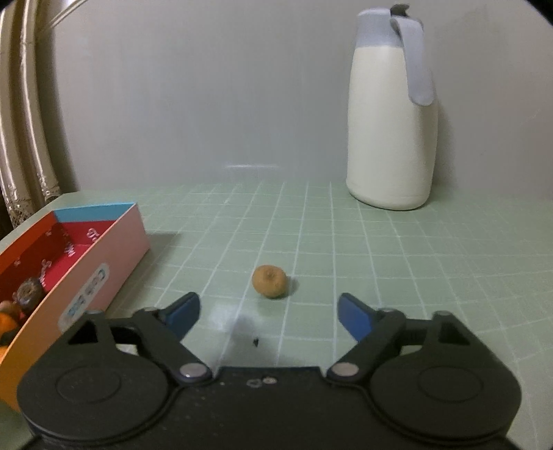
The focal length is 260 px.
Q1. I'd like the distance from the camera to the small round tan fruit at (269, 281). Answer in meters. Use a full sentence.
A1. The small round tan fruit at (269, 281) sits 0.194 m from the camera.

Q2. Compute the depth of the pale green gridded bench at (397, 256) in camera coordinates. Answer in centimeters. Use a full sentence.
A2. Relative to the camera, the pale green gridded bench at (397, 256) sits at a depth of 23.3 cm.

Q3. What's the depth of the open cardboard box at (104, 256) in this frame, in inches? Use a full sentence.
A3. Looking through the camera, the open cardboard box at (104, 256) is about 7.6 in away.

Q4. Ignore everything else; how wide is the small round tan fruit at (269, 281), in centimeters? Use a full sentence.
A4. The small round tan fruit at (269, 281) is approximately 2.9 cm in width.

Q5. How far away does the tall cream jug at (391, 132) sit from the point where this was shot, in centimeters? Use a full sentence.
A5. Looking through the camera, the tall cream jug at (391, 132) is about 26.0 cm away.

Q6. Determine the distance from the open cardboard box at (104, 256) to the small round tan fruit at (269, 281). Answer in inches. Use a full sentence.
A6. The small round tan fruit at (269, 281) lies at a distance from the open cardboard box at (104, 256) of about 5.8 in.

